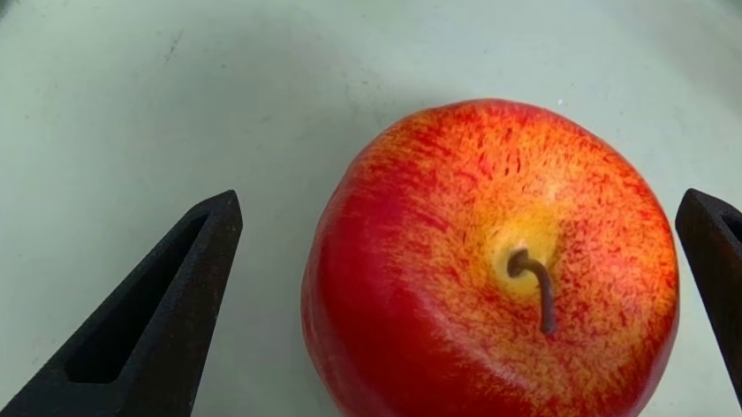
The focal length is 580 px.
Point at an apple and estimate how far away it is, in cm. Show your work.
Position in the image: (490, 288)
Endpoints: (314, 237), (672, 349)
Size in the image = √((672 - 314)² + (349 - 237)²) = 375 px
Physical size ≈ 6.9 cm
Distance from the camera = focal length · physical size / size in the image = 580 · 6.9 / 375 = 10.7 cm
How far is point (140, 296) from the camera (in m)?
0.089
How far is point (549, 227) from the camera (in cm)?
10.5
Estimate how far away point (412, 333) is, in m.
0.093
